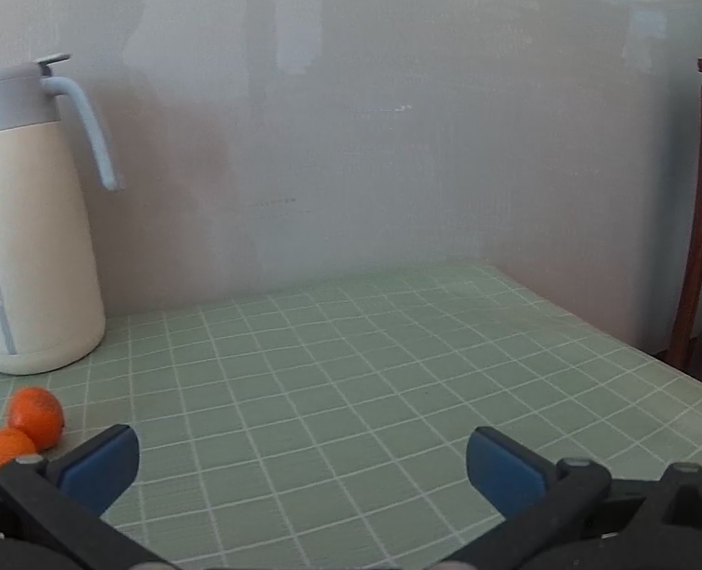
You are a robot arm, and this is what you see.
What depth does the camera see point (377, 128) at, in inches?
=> 22.3 inches
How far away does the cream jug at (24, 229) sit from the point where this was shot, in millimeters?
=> 339 millimeters
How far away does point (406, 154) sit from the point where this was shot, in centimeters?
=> 58.9 centimeters
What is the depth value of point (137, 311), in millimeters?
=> 514 millimeters
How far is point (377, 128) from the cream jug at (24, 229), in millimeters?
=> 391 millimeters
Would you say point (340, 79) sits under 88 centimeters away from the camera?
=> yes
